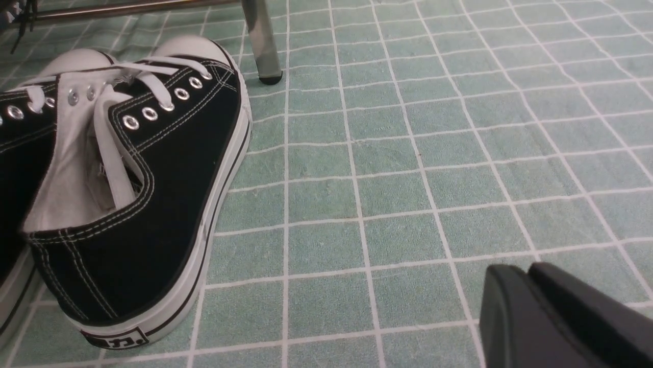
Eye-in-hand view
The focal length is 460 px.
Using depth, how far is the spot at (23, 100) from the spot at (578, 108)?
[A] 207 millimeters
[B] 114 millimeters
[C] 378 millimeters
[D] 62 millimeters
C
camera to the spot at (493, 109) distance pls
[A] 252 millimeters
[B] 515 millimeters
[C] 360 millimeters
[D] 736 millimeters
C
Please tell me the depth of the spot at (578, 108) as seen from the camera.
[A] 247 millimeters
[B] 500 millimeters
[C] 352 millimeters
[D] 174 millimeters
C
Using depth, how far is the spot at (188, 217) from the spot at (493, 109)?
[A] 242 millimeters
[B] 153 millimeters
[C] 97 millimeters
A
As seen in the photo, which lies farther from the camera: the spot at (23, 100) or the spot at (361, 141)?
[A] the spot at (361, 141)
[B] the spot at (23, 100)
A
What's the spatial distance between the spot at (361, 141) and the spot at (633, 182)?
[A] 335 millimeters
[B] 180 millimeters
B
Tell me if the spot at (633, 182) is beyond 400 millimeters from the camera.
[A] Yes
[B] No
B
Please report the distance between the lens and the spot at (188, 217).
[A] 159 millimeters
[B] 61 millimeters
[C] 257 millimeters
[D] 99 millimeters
C
